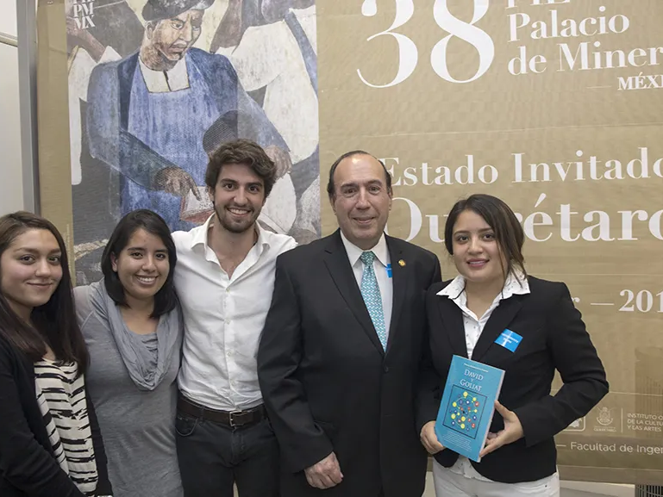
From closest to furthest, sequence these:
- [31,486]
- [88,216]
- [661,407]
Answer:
[31,486] < [661,407] < [88,216]

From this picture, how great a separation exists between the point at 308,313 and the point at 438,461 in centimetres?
64

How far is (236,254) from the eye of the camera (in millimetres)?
2151

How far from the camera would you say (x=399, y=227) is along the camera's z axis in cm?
276

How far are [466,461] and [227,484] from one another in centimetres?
85

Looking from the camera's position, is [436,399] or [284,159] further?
[284,159]

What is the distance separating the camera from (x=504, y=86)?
262cm

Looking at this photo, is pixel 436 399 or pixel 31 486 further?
pixel 436 399

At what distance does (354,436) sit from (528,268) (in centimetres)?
121

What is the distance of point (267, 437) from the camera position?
2.04 m

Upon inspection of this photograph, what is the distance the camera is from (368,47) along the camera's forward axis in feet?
9.04

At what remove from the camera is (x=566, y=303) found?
5.75 ft

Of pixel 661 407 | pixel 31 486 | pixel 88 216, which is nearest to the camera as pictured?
pixel 31 486

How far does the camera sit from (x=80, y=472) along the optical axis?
5.74 ft

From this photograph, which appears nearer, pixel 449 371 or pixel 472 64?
pixel 449 371

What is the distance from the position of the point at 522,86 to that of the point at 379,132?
678 mm

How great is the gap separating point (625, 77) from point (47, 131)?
116 inches

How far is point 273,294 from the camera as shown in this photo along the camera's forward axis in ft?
6.72

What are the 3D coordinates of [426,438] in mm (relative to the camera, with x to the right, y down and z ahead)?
(301, 606, 1810)

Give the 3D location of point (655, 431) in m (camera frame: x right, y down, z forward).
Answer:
(1.42, 0.81, 2.51)

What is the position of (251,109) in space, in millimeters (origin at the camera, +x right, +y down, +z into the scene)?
(-407, -704, 2879)

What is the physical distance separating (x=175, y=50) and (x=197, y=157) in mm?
561

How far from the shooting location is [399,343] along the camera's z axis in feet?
6.32
